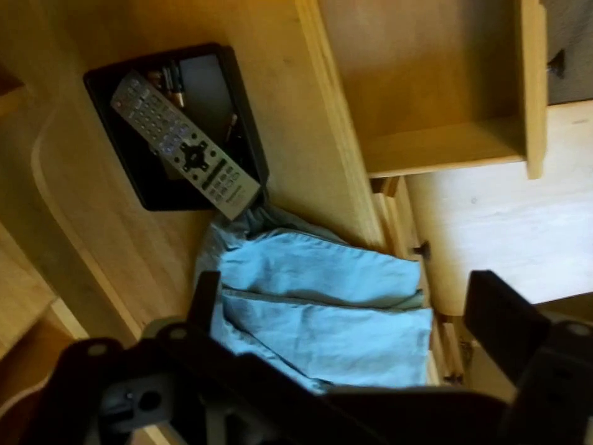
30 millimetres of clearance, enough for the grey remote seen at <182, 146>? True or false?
false
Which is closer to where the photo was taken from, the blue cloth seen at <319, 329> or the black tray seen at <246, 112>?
the black tray
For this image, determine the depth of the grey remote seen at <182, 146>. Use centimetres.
about 46.5 centimetres
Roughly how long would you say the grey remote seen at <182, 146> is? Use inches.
about 7.5 inches
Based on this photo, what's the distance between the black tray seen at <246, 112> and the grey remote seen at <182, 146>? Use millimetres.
about 74 millimetres
